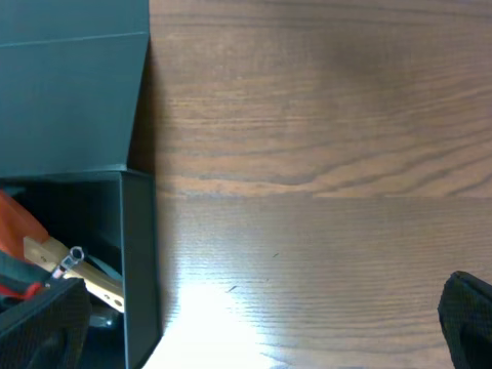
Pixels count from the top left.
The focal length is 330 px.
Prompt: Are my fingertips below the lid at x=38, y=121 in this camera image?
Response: Yes.

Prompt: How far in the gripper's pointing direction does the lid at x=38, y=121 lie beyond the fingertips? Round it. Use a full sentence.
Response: Depth-wise, along the approach, the lid at x=38, y=121 lies in front of the fingers by 10 in.

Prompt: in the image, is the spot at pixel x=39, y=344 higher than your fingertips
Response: No.

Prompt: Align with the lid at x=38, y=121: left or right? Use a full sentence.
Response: From the hand's current position, the lid at x=38, y=121 is to the left.

